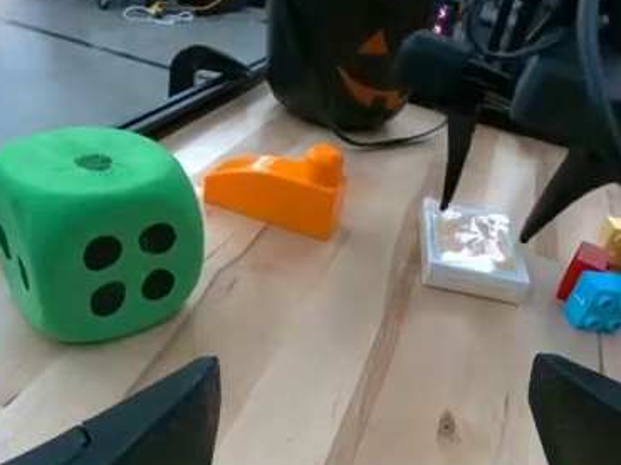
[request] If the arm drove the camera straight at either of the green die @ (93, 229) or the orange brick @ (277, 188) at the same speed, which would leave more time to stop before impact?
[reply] the orange brick
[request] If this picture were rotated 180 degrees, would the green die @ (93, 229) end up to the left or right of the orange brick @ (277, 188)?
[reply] right
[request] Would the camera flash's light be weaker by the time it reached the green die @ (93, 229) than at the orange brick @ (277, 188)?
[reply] no
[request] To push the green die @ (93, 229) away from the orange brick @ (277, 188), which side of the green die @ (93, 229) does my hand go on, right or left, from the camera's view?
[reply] right
